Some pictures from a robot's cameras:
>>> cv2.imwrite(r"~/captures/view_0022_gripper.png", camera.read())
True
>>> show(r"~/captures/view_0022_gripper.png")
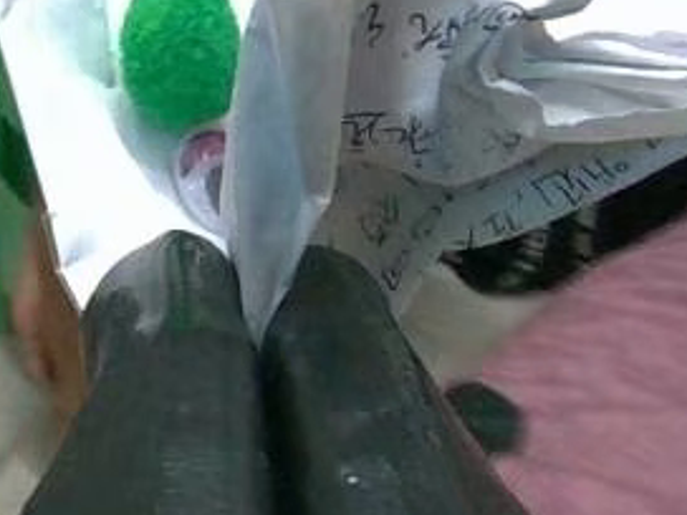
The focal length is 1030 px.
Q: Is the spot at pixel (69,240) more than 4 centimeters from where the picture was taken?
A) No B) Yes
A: B)
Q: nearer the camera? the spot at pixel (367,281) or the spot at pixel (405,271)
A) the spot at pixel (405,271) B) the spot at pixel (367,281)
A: B)
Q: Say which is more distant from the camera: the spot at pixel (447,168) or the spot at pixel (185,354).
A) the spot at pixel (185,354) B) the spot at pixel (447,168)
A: B)
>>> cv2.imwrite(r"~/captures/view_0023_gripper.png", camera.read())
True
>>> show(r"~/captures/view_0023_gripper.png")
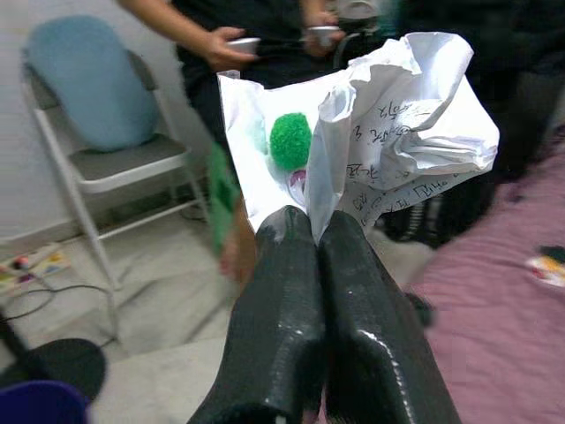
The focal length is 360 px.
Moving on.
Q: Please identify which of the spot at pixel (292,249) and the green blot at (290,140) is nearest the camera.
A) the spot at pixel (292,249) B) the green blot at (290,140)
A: A)
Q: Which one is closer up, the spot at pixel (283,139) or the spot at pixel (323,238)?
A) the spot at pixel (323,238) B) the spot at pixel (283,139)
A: A)
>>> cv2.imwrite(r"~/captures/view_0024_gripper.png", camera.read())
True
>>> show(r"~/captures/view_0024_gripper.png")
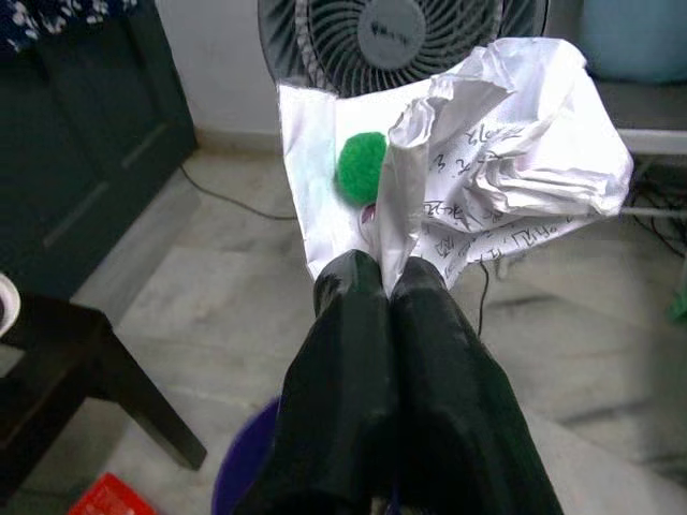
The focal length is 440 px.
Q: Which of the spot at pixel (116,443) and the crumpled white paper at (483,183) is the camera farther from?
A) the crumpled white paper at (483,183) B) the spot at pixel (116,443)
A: B)
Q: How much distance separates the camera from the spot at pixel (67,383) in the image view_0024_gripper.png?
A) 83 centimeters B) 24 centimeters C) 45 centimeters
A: C)
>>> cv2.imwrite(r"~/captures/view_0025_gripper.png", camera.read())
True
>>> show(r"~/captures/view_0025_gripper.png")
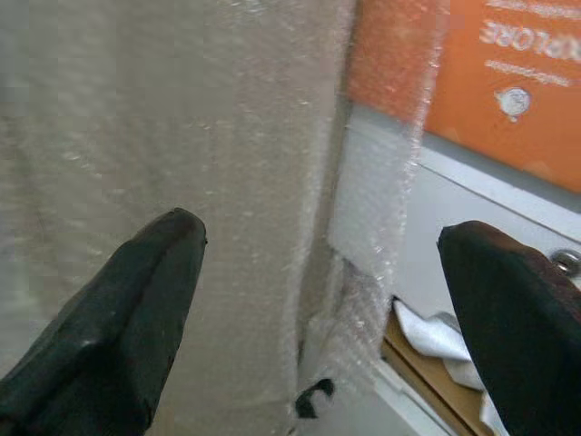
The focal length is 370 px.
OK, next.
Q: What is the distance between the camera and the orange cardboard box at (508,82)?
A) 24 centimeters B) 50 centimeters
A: A)
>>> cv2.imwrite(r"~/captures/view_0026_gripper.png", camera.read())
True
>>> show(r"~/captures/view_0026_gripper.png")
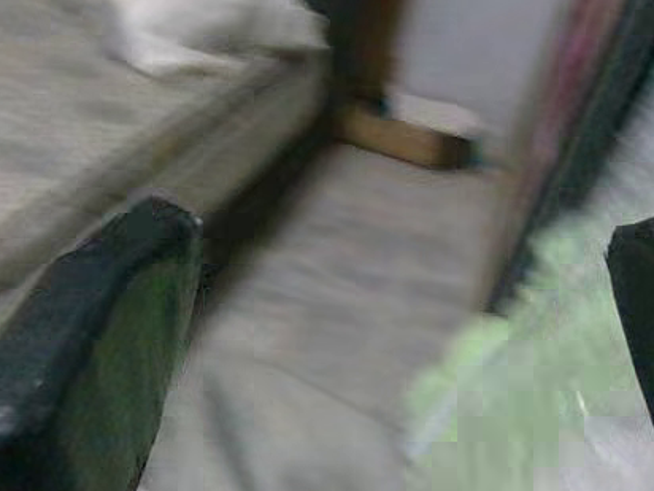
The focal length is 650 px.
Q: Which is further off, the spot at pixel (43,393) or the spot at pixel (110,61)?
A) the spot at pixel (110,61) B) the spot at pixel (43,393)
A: A)
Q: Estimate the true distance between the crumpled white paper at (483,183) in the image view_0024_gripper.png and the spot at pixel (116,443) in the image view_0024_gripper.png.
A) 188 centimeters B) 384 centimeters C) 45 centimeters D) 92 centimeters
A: D)
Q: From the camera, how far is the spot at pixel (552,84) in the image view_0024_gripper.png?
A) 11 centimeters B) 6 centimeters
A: A)
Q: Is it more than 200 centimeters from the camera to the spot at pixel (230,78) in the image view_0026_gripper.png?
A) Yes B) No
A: B)
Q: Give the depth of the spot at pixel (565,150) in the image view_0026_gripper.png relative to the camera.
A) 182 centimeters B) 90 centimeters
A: B)
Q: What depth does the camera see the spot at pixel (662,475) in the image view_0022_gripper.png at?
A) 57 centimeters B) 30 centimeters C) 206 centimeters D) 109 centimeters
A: A)
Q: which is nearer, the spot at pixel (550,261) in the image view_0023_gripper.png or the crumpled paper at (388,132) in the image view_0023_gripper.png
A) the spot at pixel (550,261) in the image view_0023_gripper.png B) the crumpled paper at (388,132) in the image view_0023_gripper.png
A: B)
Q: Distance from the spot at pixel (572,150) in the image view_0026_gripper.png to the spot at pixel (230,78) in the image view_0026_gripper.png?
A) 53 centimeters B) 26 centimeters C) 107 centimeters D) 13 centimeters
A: A)
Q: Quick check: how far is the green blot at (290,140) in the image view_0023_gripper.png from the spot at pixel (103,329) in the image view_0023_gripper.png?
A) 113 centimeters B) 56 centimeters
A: A)
